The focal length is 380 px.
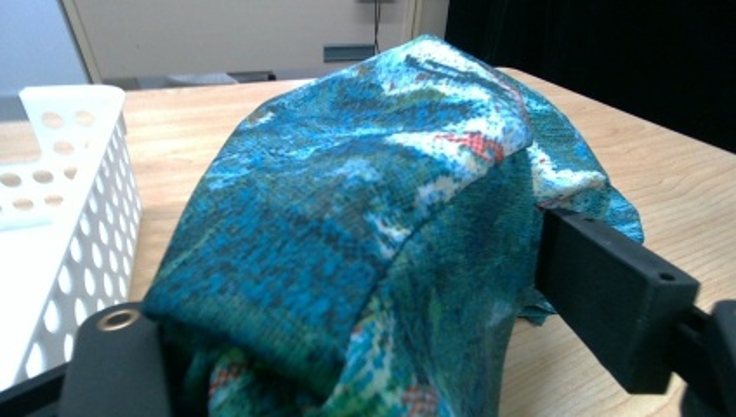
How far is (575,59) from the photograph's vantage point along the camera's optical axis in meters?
1.21

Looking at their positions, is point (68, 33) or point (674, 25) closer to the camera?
point (674, 25)

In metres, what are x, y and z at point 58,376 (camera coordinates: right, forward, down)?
(-0.050, 0.061, 0.027)

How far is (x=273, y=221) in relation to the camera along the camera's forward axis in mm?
65

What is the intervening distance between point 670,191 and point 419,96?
1.018ft

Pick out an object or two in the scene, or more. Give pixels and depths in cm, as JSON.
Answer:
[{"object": "cloth", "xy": [365, 200], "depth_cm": 6.5}, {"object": "basket wall", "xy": [78, 174], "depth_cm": 12.8}]

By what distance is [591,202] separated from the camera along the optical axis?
0.392 ft

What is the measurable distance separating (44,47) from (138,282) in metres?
1.33

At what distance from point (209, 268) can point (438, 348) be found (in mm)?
43

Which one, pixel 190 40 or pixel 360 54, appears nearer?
pixel 190 40

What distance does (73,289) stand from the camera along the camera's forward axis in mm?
108

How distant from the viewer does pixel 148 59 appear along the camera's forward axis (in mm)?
1231

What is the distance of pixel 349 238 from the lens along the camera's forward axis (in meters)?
0.06

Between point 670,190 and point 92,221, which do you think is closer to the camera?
point 92,221

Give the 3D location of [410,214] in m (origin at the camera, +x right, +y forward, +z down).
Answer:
(0.008, 0.066, 0.001)

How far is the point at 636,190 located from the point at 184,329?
342 mm

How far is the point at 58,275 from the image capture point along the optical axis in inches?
3.66

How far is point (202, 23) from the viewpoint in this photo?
4.016 feet
